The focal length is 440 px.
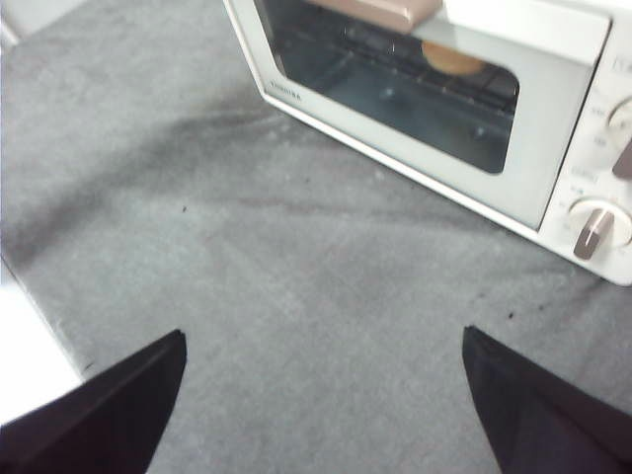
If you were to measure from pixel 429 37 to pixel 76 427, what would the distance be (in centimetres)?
25.8

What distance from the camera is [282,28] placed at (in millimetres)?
387

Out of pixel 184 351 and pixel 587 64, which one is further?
pixel 587 64

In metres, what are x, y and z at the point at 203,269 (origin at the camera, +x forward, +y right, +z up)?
(0.395, -0.106, -0.030)

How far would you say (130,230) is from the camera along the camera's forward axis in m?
0.435

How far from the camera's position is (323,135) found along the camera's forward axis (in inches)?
17.95

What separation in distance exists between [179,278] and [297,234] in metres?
0.112

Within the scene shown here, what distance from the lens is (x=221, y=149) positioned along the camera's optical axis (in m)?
0.472

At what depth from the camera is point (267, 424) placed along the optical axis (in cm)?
31.5

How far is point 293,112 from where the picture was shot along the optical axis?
451 millimetres

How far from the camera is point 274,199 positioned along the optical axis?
16.65 inches

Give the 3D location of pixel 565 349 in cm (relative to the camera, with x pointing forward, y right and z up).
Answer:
(30.6, 16.5, -7.8)

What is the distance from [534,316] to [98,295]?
1.186 feet

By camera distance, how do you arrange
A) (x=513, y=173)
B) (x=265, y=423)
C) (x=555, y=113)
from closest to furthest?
(x=555, y=113), (x=513, y=173), (x=265, y=423)

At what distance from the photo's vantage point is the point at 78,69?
1.988ft

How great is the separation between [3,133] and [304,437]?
1.757 ft

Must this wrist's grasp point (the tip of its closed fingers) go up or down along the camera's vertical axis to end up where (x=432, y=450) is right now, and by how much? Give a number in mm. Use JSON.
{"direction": "down", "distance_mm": 109}

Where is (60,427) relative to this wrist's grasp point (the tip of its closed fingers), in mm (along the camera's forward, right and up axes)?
(-48, -45, -3)

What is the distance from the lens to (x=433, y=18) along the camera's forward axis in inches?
9.76

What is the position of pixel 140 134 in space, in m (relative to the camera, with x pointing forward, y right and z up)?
(0.509, -0.209, 0.115)

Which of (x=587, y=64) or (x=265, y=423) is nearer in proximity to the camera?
(x=587, y=64)

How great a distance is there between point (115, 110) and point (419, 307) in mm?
436

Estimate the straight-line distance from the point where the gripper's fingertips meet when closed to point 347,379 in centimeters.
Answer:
21.2

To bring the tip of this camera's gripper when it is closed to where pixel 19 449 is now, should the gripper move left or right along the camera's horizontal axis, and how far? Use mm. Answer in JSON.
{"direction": "left", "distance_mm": 49}

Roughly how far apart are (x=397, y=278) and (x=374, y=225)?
0.055 meters

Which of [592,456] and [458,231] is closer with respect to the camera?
[592,456]

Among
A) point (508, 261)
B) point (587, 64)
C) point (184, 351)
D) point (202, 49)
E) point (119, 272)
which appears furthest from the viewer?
point (202, 49)
